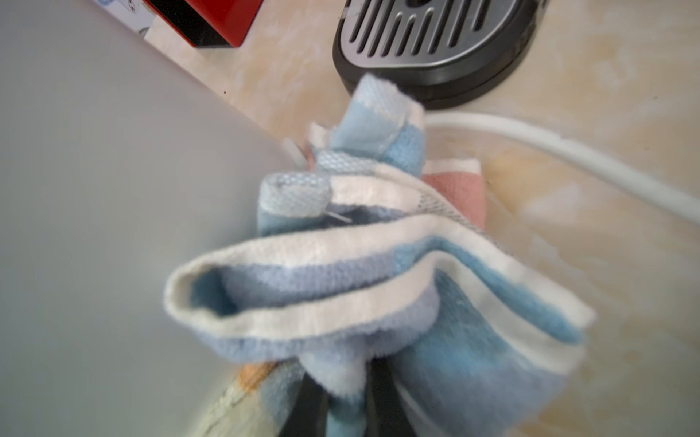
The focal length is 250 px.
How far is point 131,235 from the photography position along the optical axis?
6.0 centimetres

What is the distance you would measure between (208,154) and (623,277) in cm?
14.9

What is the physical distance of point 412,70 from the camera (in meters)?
0.129

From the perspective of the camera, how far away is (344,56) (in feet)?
0.510

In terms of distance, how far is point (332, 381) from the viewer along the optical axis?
0.062 m

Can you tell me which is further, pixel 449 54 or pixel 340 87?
pixel 340 87

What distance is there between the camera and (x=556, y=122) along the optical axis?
0.367ft

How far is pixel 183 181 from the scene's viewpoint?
0.220 ft

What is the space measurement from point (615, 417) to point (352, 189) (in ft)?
0.377

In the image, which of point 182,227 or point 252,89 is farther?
point 252,89

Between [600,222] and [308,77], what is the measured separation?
19.6 cm

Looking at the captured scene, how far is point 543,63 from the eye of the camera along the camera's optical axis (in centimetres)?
12.1

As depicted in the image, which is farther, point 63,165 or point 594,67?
point 594,67

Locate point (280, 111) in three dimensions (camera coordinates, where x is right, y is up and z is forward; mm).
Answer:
(-51, 76, 204)

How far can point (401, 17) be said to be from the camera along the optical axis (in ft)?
0.470

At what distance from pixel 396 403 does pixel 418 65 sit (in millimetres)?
135

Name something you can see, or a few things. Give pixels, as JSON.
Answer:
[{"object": "white cable", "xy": [568, 152]}, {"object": "bunched blue-and-white cloth", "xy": [379, 272]}]

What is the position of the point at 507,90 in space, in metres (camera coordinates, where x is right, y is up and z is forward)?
(0.085, 0.057, 0.125)
